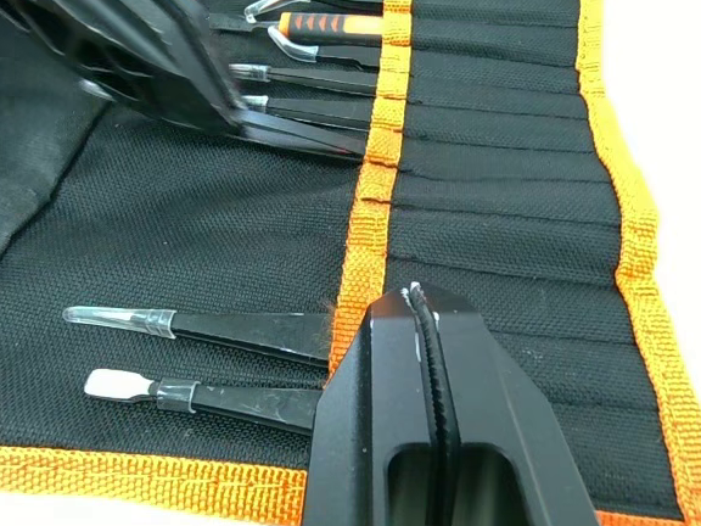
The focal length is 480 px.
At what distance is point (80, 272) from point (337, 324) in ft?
0.217

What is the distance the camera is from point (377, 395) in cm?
6.2

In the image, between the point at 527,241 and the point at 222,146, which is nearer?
the point at 527,241

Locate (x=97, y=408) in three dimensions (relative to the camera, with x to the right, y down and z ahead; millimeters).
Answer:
(-52, 30, 98)

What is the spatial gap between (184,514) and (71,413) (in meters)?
0.032

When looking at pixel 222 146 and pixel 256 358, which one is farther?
pixel 222 146

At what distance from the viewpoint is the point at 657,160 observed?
135 mm

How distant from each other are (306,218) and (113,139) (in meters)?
0.066

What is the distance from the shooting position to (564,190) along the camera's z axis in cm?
12.6

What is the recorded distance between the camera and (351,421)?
0.062 metres

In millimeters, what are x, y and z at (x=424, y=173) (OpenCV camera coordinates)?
(21, -25, 132)

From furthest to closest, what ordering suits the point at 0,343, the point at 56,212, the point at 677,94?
the point at 677,94 → the point at 56,212 → the point at 0,343

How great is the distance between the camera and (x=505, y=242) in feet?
0.375

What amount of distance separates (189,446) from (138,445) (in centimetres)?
1.1

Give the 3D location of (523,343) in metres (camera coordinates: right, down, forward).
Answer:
(0.038, 0.018, 0.101)

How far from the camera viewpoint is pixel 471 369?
0.066m

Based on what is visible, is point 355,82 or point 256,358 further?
point 355,82

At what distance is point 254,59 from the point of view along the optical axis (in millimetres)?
169

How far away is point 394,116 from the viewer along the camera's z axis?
146 mm

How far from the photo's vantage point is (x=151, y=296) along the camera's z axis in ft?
0.374

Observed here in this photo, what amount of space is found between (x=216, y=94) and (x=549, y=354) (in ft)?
0.350

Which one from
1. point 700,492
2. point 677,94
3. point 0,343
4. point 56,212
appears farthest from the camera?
point 677,94

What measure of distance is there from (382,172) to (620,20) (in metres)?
0.133
